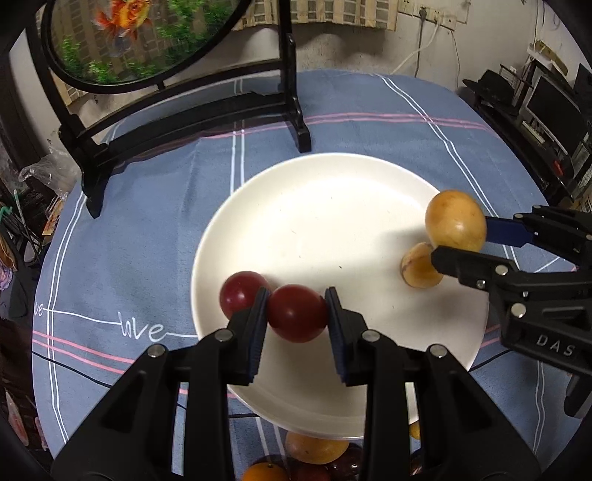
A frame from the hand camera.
(1) The large golden-brown round fruit at <455, 219> to the black wooden stand at <207, 114>, how far in cm? Reply in plain English.
Solution: The straight-line distance between the large golden-brown round fruit at <455, 219> and the black wooden stand at <207, 114> is 31.4cm.
(2) The white plate at <326, 207> to the smaller yellow fruit at <418, 265>, how far in cm? Reply in plain English.
Solution: The straight-line distance between the white plate at <326, 207> and the smaller yellow fruit at <418, 265> is 10.5cm.
(3) The dark red fruit at <298, 313> to the point at <459, 208>, how far in cm? Reply in plain English.
Solution: The straight-line distance between the dark red fruit at <298, 313> and the point at <459, 208> is 10.7cm.
(4) The point at <248, 353> to the point at <286, 382>, how far in cm? Reply in plain English.
Solution: The straight-line distance between the point at <248, 353> and the point at <286, 382> is 9.7cm.
(5) The point at <277, 46> to the point at <223, 164>, how far in cm? Reply in plain English.
Solution: The straight-line distance between the point at <277, 46> and the point at <223, 164> is 74.8cm.
(6) The point at <305, 346> to the point at <386, 165>, how far in cm? Reply in plain English.
Solution: The straight-line distance between the point at <305, 346> and the point at <386, 165> is 19.1cm.
